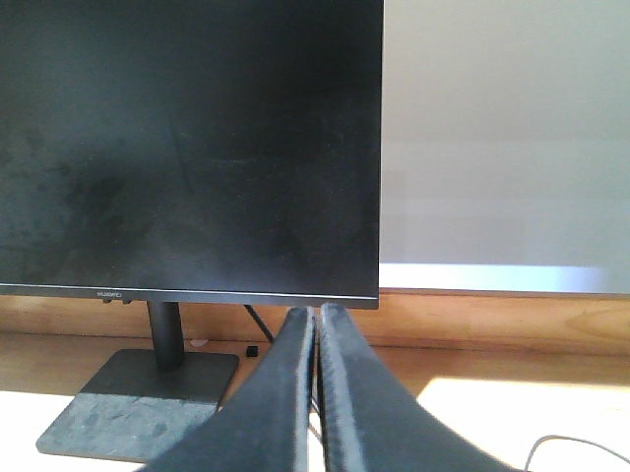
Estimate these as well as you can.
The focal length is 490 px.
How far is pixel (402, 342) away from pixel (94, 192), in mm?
That's roughly 426 millimetres.
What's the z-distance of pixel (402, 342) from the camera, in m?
Maybe 0.660 metres.
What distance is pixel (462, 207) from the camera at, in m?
Estimated at 1.041 metres.
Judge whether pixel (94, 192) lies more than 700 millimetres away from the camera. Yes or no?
No.
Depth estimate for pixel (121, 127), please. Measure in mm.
Somewhere near 440 millimetres.
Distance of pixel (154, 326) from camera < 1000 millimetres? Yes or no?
Yes.
